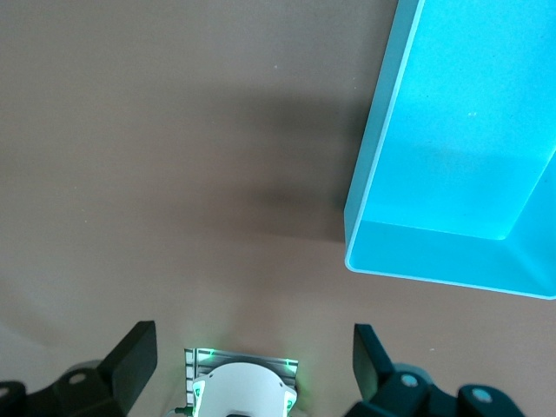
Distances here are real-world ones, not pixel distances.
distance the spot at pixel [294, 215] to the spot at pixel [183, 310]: 25cm.
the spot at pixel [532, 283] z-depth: 37cm.
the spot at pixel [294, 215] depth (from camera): 44cm.
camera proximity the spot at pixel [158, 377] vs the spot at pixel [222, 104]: The spot at pixel [222, 104].
